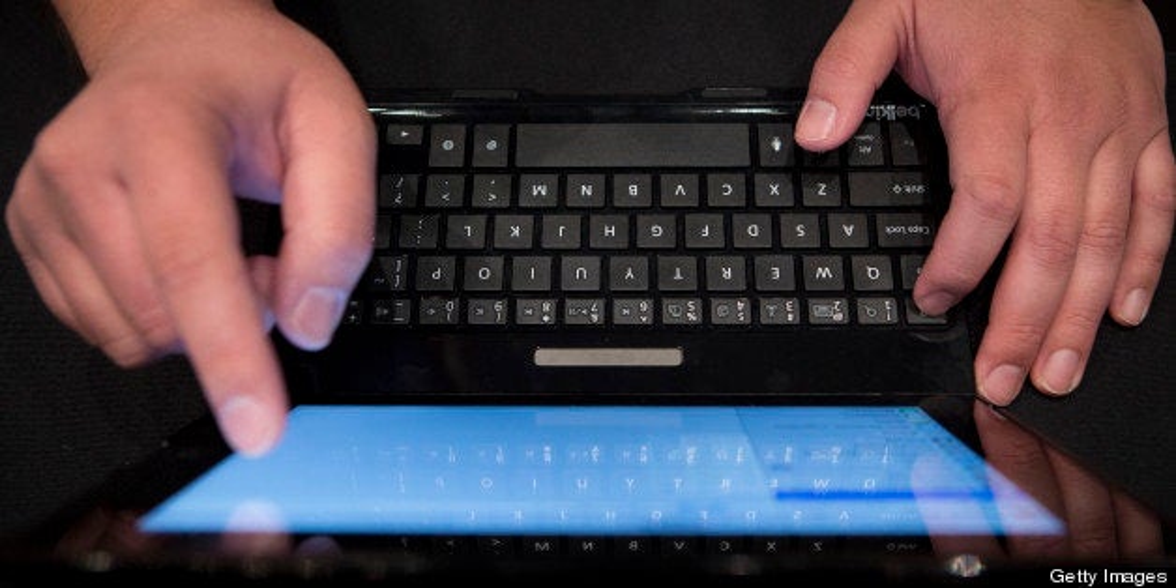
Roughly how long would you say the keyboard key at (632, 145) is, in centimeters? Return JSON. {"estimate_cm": 7.5}
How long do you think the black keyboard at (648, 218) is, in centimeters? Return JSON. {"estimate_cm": 17.8}
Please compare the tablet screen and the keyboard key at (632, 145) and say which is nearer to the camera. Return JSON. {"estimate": "tablet screen"}
